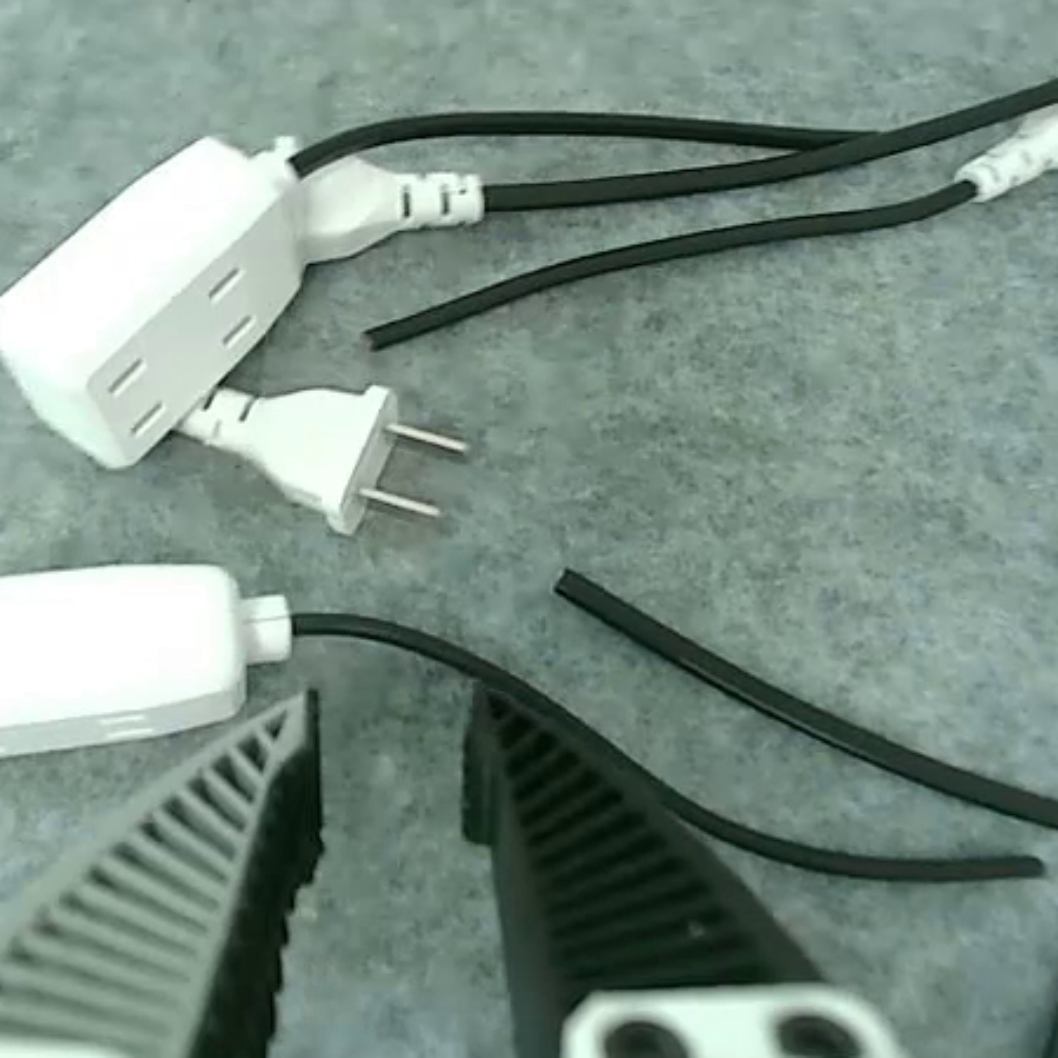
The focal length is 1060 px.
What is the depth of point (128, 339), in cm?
16.4
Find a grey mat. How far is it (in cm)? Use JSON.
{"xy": [741, 426], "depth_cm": 20.2}
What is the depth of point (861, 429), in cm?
20.4
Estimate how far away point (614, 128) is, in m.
0.22
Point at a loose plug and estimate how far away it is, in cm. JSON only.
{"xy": [323, 447], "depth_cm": 18.0}
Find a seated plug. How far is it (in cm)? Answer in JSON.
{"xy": [377, 201], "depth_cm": 19.9}
